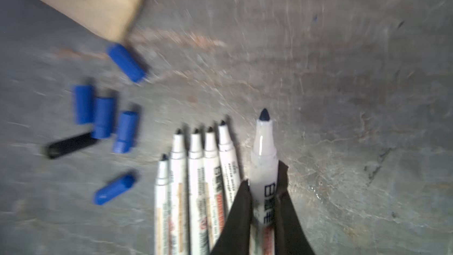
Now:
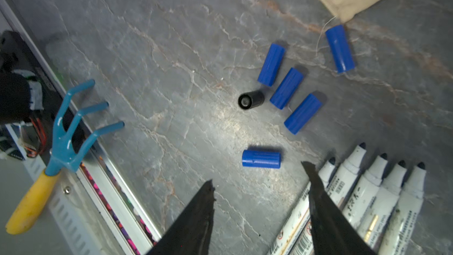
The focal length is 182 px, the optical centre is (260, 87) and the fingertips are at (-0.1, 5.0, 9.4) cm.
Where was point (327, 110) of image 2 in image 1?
[148, 117]
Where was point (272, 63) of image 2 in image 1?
[82, 102]
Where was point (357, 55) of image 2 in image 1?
[147, 60]
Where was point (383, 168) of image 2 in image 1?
[198, 142]
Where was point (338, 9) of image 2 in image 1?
[102, 33]
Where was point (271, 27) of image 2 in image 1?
[76, 71]
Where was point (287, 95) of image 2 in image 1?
[107, 123]
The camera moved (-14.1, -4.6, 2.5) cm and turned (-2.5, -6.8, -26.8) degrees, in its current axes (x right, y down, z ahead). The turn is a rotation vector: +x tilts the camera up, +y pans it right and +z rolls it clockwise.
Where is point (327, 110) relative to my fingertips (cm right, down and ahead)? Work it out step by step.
In image 1: (148, 117)
Lens distortion: small
Corrected for the turn = (148, 117) rotated by (2.5, 6.8, 26.8) degrees = (176, 62)
Shift in x = 176 - 327 = -151 px
Pixels from centre = 176 - 260 = -84 px
Depth = (focal length * move right - pixels from centre * move ahead) / shift = (182 * (-14.1) - (-84) * 2.5) / (-151) = (-2566.2 - (-210)) / (-151) = -2356.2 / (-151) = 15.6 cm
Right of the camera = (x - centre x) * depth / focal length = (327 - 260) * 15.6 / 182 = 5.7 cm
Down from the camera = (y - centre y) * depth / focal length = (110 - 87) * 15.6 / 182 = 2.0 cm
Offset = (right, down, depth) - fingertips = (5.7, 2.0, 15.6) - (-0.1, 5.0, 9.4) = (5.8, -3.0, 6.2) cm
Between the fingers? no
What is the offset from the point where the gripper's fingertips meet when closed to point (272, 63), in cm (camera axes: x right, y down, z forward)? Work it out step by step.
In image 1: (82, 102)
Lens distortion: small
Corrected for the turn = (82, 102) rotated by (2.5, 6.8, 26.8) degrees = (131, 24)
Shift in x = 131 - 272 = -141 px
Pixels from centre = 131 - 260 = -129 px
Depth = (focal length * move right - pixels from centre * move ahead) / shift = (182 * (-14.1) - (-129) * 2.5) / (-141) = (-2566.2 - (-322.5)) / (-141) = -2243.7 / (-141) = 15.9 cm
Right of the camera = (x - centre x) * depth / focal length = (272 - 260) * 15.9 / 182 = 1.0 cm
Down from the camera = (y - centre y) * depth / focal length = (63 - 87) * 15.9 / 182 = -2.1 cm
Offset = (right, down, depth) - fingertips = (1.0, -2.1, 15.9) - (-0.1, 5.0, 9.4) = (1.1, -7.1, 6.5) cm
Between the fingers? no
